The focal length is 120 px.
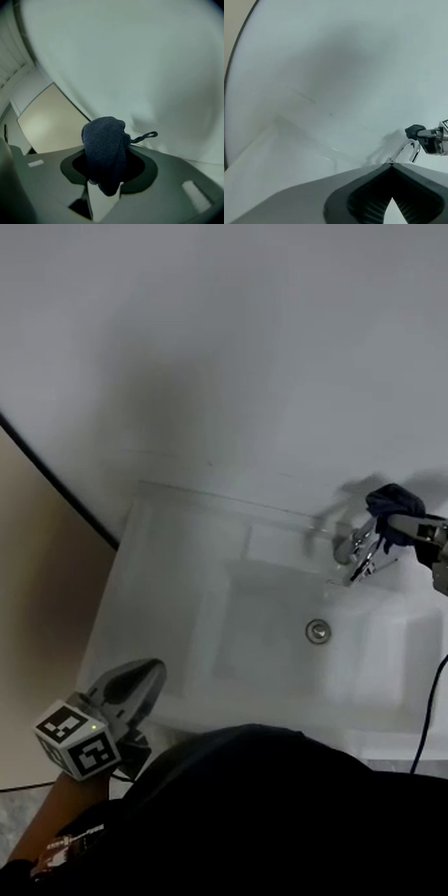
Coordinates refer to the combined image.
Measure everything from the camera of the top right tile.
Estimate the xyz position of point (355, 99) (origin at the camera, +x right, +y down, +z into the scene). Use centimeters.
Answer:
(7.7, -5.1, 49.1)

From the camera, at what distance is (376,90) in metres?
0.481

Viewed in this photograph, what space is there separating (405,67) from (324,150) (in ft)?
1.672

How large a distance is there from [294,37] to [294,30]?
2.5cm

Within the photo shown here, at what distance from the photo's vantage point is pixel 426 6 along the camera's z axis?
360 millimetres

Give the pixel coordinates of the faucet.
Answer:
(405, 144)

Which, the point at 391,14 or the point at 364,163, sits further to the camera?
the point at 364,163

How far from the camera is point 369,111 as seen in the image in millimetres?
503

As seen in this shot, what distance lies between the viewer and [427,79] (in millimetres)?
457

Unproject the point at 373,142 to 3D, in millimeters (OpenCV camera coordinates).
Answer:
(167, 147, 538)

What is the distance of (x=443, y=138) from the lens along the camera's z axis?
33.3 cm

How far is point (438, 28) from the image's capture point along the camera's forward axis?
1.263 feet

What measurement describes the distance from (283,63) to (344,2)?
335 mm

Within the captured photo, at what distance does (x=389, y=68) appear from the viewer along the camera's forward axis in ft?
1.498

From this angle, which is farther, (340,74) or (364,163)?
(364,163)

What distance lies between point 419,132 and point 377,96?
0.796 feet

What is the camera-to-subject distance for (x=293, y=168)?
1.597ft
